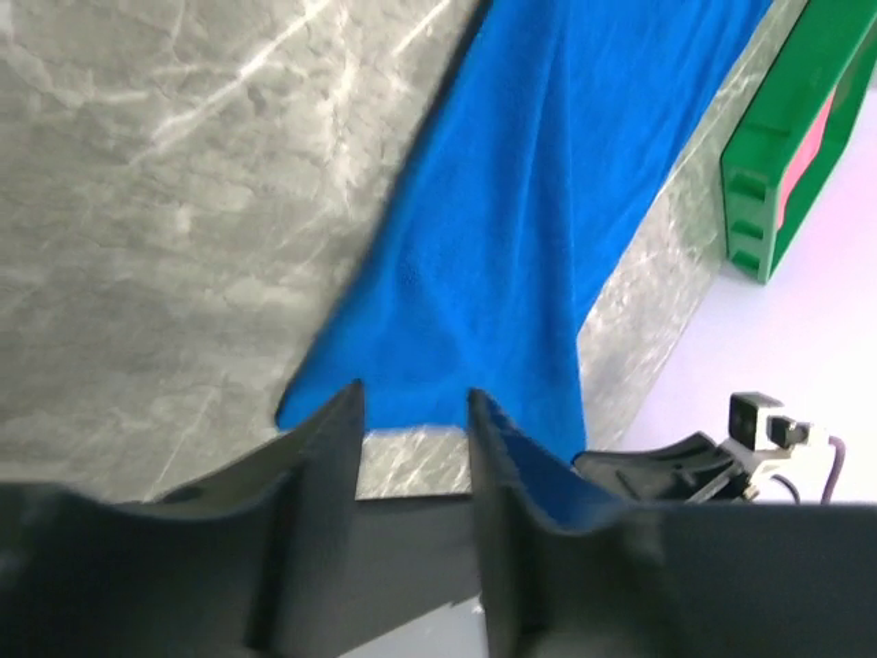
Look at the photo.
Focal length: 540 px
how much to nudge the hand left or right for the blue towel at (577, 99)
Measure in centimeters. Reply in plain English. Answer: The lateral offset of the blue towel at (577, 99) from the gripper fingertips is 7.7 cm right.
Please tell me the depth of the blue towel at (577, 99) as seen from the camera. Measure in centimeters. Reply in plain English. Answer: From the lens, the blue towel at (577, 99) is about 27.9 cm away.
